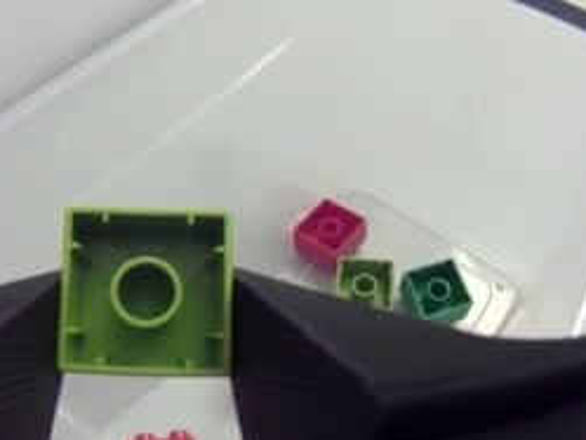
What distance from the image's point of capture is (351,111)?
0.407 meters

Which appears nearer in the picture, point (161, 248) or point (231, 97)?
point (161, 248)

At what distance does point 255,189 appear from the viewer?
1.180 feet

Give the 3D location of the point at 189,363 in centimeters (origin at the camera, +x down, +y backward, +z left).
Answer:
(2.6, -9.2, 1.7)

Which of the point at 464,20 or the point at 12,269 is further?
the point at 464,20

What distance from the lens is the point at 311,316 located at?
2.88 inches

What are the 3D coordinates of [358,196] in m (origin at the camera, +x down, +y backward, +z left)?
(-0.015, -0.357, -0.044)

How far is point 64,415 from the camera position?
0.843 feet

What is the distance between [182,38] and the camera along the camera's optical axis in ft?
1.547

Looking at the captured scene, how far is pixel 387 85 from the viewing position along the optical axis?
427mm

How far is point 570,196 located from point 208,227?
1.112ft

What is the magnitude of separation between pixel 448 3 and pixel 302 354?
1.731 ft

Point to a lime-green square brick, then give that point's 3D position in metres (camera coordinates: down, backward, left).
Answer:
(147,290), at (0.013, -0.093, 0.026)

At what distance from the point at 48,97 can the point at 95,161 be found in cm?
10.3

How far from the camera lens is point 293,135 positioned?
391 mm

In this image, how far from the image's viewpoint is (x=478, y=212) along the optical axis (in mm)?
347

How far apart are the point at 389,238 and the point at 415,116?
0.119 metres
